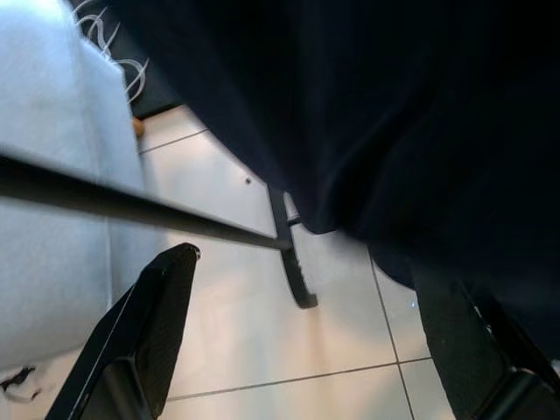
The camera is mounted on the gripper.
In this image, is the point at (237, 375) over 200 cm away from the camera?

No

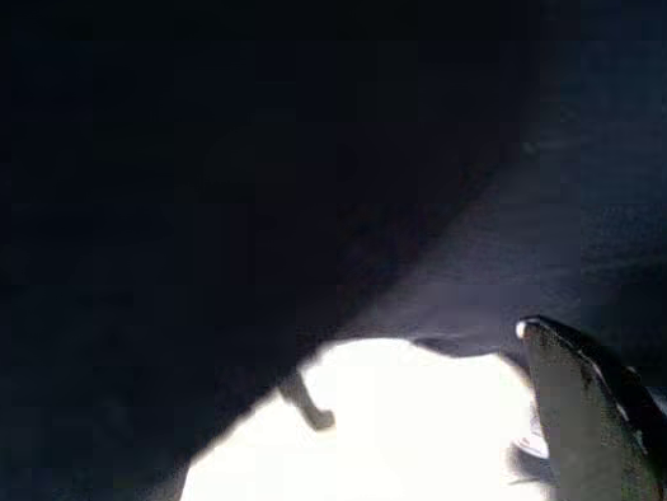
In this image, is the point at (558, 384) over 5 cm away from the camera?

Yes

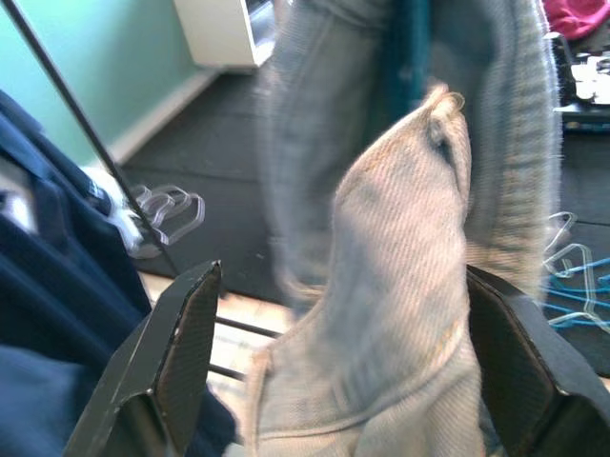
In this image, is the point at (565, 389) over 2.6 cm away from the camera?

Yes

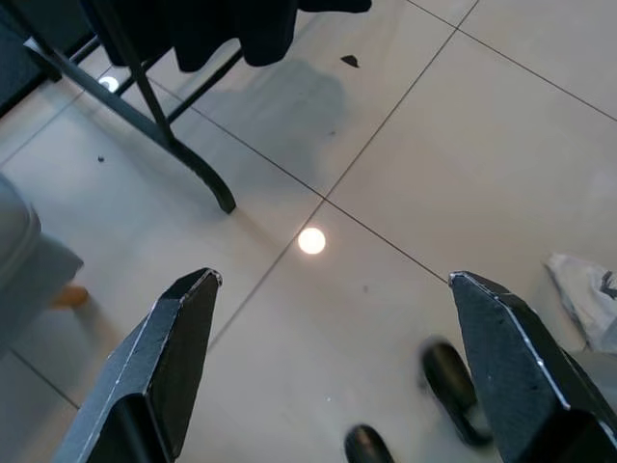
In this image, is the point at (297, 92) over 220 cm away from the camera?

No

